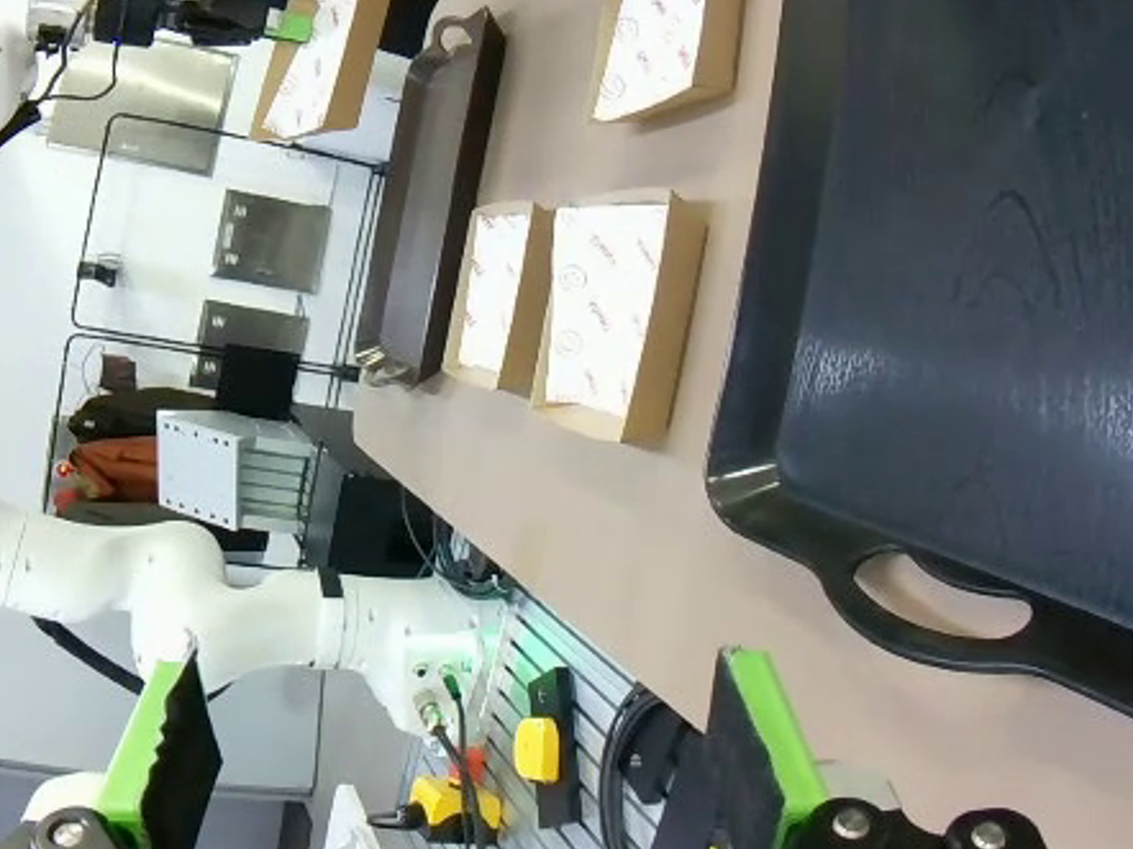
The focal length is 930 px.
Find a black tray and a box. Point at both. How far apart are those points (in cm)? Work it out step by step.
Black tray: at (990, 375), depth ~ 30.0 cm
Box: at (626, 252), depth ~ 53.9 cm
Gap across the image ~ 12.2 cm
Depth gap = 53.9 - 30.0 = 23.9 cm
Distance = sqrt(gap across the image**2 + depth gap**2) = sqrt(12.2**2 + 23.9**2) = 26.8 cm
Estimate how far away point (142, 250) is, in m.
4.19
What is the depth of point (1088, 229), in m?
0.26
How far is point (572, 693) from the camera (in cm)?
85.3
